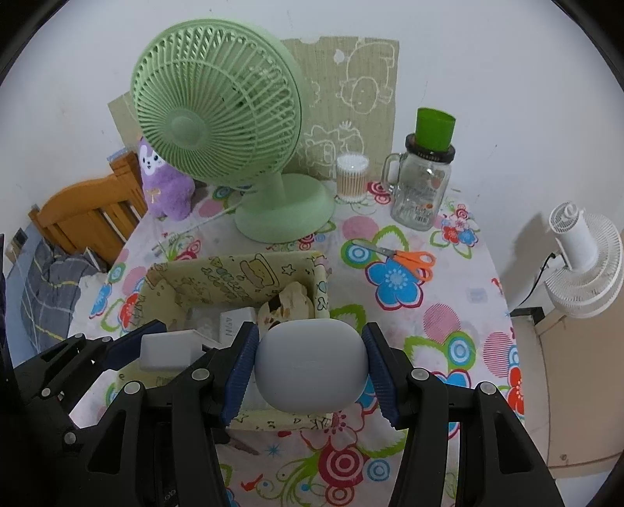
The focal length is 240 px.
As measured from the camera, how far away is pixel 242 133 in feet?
0.612

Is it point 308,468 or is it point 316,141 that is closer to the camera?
point 308,468

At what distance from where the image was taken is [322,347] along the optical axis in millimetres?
104

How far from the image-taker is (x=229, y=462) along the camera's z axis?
18.5 cm

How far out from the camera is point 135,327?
0.628 ft

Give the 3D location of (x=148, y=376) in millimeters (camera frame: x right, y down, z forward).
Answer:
(-169, 113, 189)

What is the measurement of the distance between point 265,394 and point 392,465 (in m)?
0.194

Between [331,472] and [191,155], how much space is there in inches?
14.24

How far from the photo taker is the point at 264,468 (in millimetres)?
183

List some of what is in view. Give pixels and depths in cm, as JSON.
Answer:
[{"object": "rounded grey-white earbud case", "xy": [312, 366], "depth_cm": 10.0}]

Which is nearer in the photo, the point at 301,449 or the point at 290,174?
the point at 301,449

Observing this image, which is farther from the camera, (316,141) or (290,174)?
(290,174)

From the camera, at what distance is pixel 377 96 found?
0.317 metres

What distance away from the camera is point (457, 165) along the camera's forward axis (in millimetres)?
392

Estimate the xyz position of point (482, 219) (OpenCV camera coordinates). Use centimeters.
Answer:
(43.7, -12.2, 48.7)

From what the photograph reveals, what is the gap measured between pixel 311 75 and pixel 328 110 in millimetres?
71

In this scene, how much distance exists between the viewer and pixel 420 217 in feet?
1.079

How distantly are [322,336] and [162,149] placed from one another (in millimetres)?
275
